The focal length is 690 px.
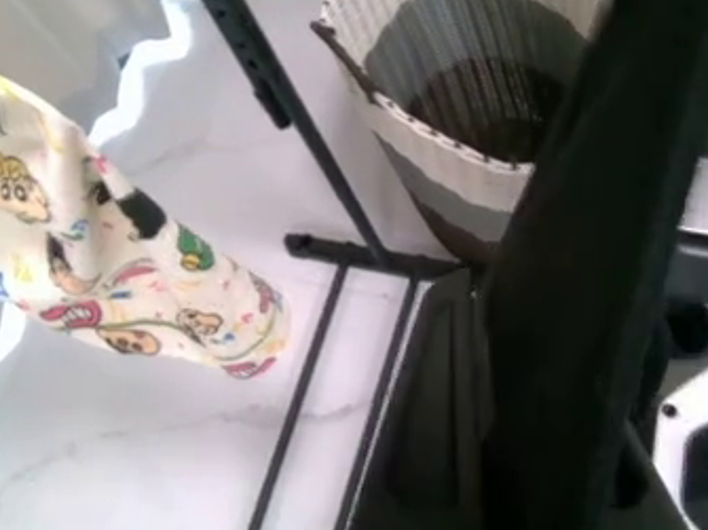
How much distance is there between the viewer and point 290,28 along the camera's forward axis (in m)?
1.691

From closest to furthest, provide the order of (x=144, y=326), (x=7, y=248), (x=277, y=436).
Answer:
(x=7, y=248), (x=144, y=326), (x=277, y=436)

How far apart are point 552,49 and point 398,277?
0.494 metres

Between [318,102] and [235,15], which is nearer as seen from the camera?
[235,15]

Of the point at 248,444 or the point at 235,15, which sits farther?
the point at 248,444

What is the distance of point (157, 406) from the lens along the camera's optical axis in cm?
132.6

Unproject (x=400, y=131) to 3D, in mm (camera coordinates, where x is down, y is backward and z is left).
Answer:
(-171, -908, -63)

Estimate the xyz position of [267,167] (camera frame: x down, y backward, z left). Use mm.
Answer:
(-205, -1523, 180)

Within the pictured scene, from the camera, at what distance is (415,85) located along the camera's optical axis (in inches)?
50.25

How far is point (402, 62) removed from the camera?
1.236 metres

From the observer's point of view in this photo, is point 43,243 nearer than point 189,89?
Yes

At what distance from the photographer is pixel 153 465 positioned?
1271mm

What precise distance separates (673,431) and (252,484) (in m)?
0.981

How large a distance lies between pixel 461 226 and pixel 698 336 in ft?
2.298

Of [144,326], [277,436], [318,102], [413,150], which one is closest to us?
[144,326]

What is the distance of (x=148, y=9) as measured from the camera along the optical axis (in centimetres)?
173.5

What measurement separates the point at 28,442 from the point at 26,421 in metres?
0.043

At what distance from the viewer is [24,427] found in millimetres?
1371

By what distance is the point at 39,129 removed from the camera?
1.534ft

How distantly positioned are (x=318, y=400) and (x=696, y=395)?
955mm

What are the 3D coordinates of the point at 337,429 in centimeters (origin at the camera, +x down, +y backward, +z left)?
(29.4, -122.1, 2.7)

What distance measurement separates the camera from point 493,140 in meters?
1.308

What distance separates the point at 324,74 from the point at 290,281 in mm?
518
